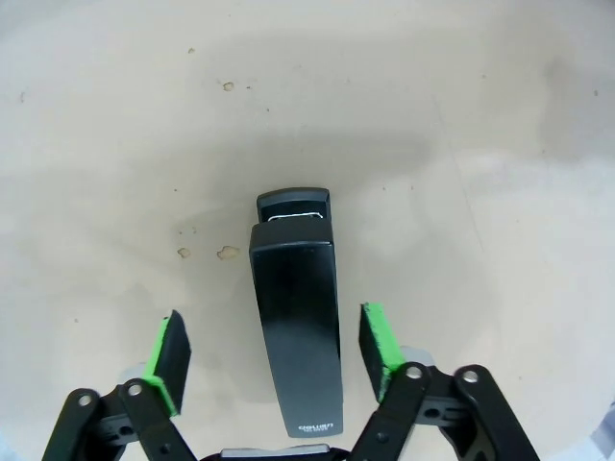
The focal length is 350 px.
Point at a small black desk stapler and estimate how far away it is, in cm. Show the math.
Location: (293, 317)
Edges: (260, 316), (337, 309)
Span in pixels = √((337 - 260)² + (316 - 309)²) = 77 px
Physical span ≈ 2.6 cm
Distance from the camera = focal length × physical span / span in pixels = 350 × 2.6 / 77 = 11.8 cm
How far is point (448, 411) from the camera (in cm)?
9.8
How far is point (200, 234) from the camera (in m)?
0.161
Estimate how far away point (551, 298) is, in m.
0.175
